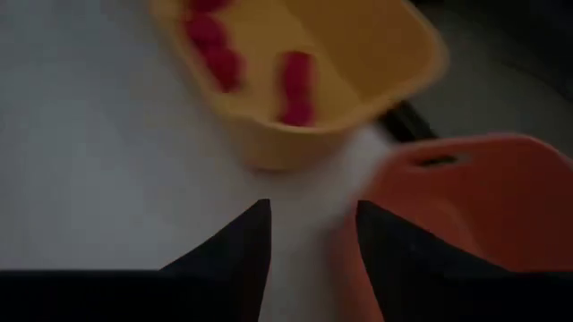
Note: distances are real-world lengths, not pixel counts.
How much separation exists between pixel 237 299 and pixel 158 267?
117 mm

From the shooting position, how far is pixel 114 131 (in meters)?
0.185

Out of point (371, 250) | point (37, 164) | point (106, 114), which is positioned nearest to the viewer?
point (371, 250)

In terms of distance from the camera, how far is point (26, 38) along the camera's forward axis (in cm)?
19.5

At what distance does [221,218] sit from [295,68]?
0.118 m

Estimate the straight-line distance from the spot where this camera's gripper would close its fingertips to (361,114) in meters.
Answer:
0.065

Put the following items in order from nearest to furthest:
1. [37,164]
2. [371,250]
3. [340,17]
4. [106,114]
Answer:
[371,250] → [37,164] → [106,114] → [340,17]

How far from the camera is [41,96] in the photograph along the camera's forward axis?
18.2 cm

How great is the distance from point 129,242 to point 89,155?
0.060m

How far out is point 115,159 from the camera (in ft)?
0.584

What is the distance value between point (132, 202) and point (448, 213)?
207 mm

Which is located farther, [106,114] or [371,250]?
[106,114]

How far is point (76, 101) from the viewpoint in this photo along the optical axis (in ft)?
0.613

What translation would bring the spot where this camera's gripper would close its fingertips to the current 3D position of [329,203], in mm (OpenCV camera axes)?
(18, 10, 93)

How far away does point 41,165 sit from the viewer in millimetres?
166

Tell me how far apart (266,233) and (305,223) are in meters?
0.103

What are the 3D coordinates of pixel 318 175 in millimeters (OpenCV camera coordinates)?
(21, 9, 209)

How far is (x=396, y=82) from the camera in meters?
0.198

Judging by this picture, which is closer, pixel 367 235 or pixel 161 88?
pixel 367 235

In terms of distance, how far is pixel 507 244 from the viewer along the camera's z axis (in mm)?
185

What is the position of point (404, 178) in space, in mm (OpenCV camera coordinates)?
(70, 10, 177)

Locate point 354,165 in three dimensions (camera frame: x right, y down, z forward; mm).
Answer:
(49, 2, 220)

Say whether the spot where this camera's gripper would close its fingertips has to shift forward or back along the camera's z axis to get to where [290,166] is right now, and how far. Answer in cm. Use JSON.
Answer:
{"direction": "forward", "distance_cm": 7.9}

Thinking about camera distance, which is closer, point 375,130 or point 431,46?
point 431,46

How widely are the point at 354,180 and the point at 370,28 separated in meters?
0.110

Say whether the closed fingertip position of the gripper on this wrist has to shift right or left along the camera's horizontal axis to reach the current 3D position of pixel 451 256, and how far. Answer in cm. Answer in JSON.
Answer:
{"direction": "right", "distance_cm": 2.6}

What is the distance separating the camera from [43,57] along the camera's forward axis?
19.3 cm
